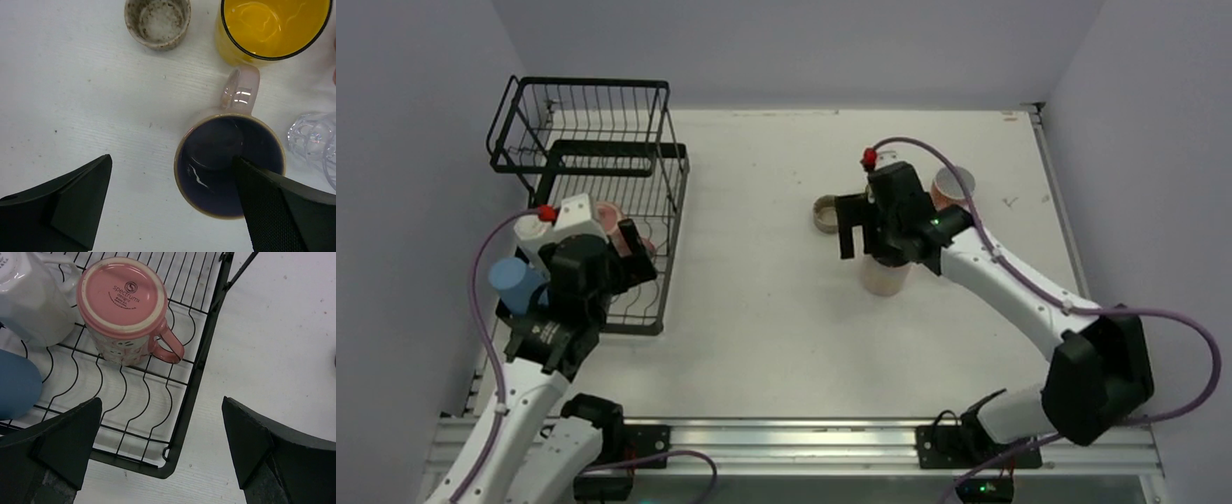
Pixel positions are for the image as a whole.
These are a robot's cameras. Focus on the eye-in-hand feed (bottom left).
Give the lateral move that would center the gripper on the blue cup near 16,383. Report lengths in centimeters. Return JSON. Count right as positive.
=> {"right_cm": -15.8}
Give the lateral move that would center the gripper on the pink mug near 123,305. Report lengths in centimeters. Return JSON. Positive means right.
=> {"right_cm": -3.4}
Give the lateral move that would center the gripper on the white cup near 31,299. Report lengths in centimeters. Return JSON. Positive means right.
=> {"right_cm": -12.9}
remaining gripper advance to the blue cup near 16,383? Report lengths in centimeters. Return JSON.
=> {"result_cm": 6.2}
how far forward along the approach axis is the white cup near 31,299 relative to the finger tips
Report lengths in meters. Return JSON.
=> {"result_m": 0.112}
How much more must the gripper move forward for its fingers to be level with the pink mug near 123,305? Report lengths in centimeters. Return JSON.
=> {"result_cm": 9.1}
